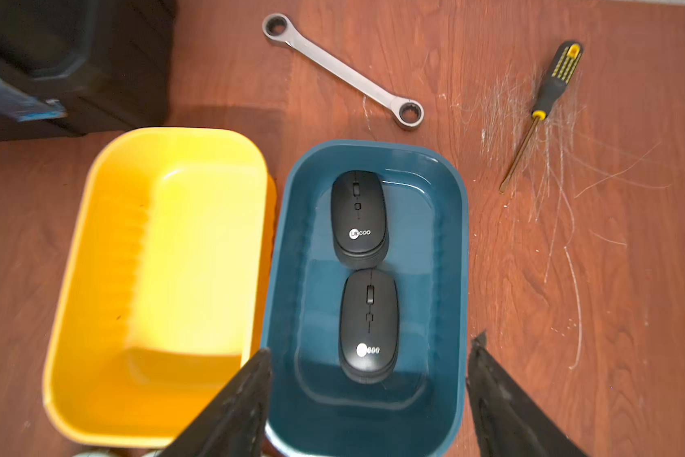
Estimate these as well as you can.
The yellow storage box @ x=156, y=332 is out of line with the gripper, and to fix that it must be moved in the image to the right.
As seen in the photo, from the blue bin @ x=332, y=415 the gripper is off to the right.
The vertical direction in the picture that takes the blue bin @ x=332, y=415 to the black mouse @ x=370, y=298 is up.
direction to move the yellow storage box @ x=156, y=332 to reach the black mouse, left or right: right
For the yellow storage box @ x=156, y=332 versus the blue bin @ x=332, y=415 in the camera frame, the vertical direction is up.
